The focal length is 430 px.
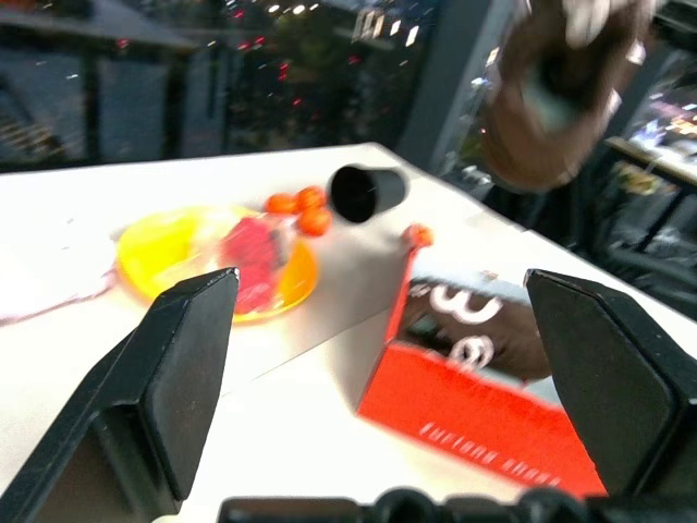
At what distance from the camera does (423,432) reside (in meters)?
0.30

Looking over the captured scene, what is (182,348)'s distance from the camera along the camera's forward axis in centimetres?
7.0

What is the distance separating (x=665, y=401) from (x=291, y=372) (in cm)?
29.5

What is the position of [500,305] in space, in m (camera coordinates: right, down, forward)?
(0.131, 0.037, 0.366)

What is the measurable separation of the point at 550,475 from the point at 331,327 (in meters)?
0.20

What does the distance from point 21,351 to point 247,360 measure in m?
0.15

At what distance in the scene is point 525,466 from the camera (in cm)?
28.8

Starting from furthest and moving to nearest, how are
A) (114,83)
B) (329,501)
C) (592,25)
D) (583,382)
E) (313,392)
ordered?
(114,83), (313,392), (592,25), (583,382), (329,501)

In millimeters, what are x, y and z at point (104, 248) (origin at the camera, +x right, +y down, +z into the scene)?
(-188, -11, 328)

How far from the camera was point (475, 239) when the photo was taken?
657mm

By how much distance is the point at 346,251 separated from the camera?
51.2cm

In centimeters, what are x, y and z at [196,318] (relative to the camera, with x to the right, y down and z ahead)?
(-2.7, 1.0, 7.6)

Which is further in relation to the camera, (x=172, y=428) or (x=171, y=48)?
(x=171, y=48)

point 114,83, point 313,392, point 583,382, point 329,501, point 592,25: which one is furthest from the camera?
point 114,83

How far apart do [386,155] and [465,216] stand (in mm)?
234

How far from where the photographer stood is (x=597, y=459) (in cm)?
7.7

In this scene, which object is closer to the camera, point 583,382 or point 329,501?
point 329,501

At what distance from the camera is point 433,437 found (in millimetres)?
298

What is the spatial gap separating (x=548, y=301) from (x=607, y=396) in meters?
0.03

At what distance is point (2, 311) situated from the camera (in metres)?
0.28

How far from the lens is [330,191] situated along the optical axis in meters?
0.58

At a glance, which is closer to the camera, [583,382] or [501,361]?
[583,382]

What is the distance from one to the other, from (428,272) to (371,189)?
0.24m
